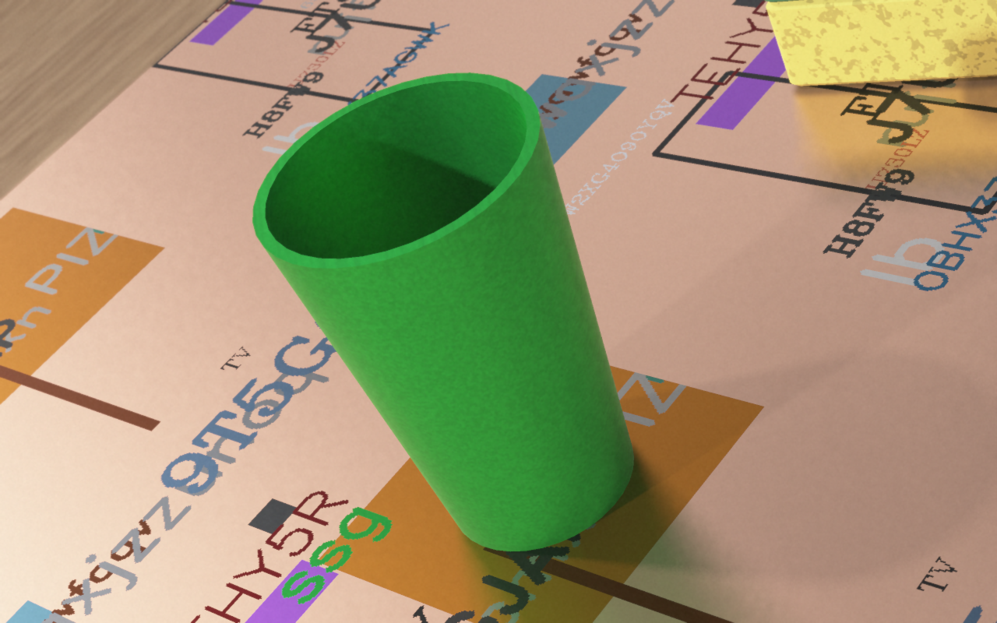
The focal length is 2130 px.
the cup @ (457, 300) z distance from camera = 18 inches
the point at (447, 470) vs the point at (986, 5) nearer camera = the point at (447, 470)
depth reading for the point at (472, 536) = 20 inches
greater camera distance (the point at (915, 32), the point at (317, 108)) = the point at (317, 108)
